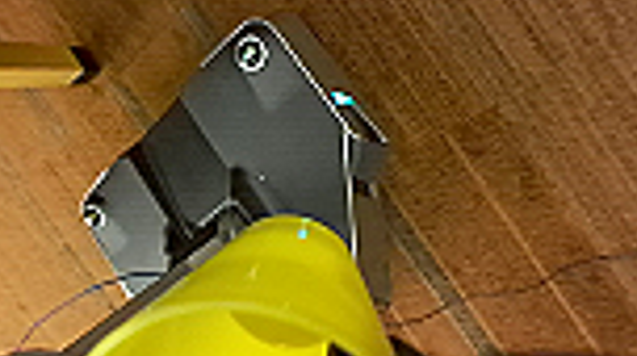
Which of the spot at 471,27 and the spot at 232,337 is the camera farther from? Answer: The spot at 471,27.
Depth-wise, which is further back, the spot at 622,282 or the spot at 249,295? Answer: The spot at 622,282.
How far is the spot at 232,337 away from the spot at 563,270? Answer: Around 0.93 m.
